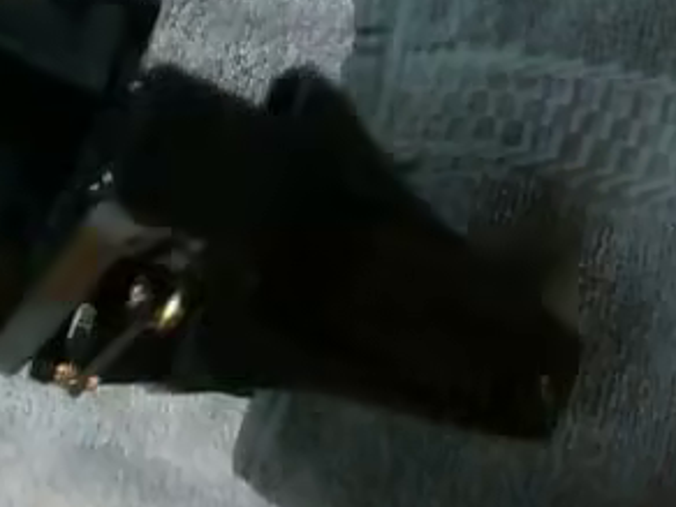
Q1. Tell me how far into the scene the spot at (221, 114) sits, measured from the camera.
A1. 201 millimetres from the camera.

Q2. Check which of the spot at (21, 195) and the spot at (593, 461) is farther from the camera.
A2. It would be the spot at (593, 461).

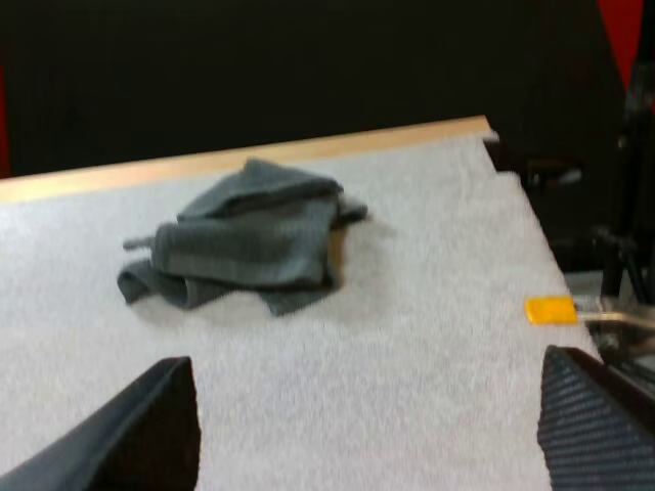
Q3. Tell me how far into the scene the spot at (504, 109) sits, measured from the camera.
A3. 1304 millimetres from the camera.

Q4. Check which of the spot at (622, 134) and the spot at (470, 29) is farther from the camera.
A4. It would be the spot at (470, 29).

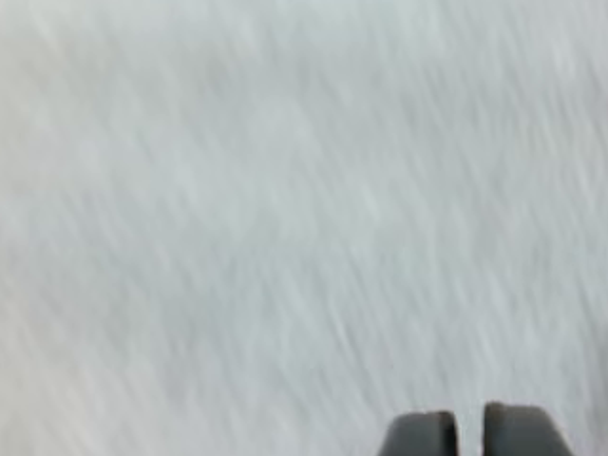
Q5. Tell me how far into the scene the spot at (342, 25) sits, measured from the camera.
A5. 230 millimetres from the camera.

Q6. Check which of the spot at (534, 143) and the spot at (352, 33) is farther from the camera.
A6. It would be the spot at (352, 33).

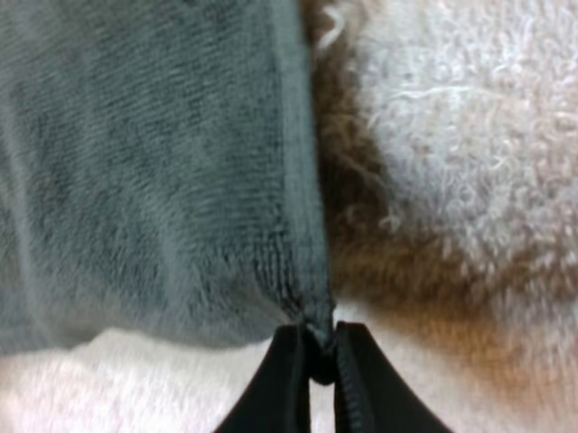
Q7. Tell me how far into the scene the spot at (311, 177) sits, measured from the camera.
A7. 117 millimetres from the camera.

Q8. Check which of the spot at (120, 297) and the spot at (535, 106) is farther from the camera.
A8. It would be the spot at (120, 297).

